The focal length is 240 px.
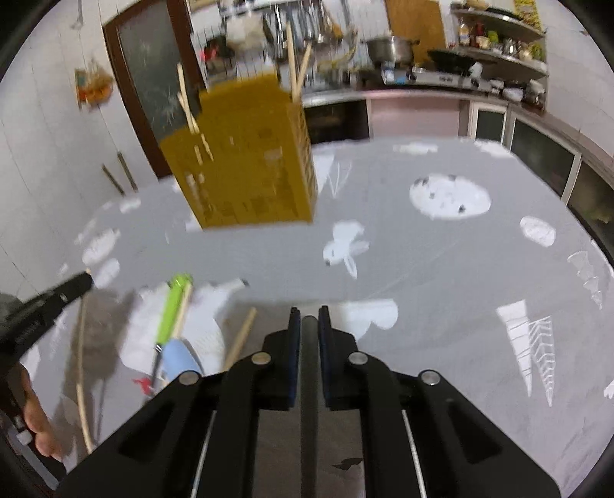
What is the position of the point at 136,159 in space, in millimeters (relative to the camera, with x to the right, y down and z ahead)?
(-1313, -702, 1357)

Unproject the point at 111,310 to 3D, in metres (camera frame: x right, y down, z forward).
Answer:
(-0.252, 0.076, 0.218)

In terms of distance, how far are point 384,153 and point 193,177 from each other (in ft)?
0.915

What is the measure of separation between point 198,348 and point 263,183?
0.170 m

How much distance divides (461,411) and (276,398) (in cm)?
5.8

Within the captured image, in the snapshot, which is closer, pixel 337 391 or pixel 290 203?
pixel 337 391

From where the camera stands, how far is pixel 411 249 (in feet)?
0.671

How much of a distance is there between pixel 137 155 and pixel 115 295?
1.705m

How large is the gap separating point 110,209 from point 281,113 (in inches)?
21.77

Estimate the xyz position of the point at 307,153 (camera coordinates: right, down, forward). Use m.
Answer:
(0.000, -0.108, 0.246)

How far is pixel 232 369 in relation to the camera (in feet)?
0.234

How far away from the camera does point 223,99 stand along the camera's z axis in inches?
9.10

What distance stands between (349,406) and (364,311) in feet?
0.368

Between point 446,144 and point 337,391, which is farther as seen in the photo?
point 446,144

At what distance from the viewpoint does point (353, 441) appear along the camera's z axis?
109 millimetres

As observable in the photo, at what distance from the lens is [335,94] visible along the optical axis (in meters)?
0.818

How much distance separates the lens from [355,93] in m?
0.805

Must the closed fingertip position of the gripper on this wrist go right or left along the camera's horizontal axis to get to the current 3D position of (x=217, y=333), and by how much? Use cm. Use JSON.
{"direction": "left", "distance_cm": 7.7}

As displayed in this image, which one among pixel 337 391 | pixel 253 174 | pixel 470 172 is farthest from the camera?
pixel 470 172

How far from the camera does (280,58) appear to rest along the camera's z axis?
1.025 meters

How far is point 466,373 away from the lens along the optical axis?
0.391ft

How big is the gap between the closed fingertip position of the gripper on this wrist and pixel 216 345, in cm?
9.6

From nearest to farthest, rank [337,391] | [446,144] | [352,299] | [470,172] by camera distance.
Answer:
[337,391] < [352,299] < [470,172] < [446,144]

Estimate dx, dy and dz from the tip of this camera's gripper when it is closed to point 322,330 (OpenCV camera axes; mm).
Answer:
(5, -1, -27)

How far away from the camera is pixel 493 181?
255mm

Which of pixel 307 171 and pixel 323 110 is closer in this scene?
pixel 307 171

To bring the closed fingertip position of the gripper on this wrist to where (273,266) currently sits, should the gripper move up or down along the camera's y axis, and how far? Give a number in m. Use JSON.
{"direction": "up", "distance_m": 0.022}
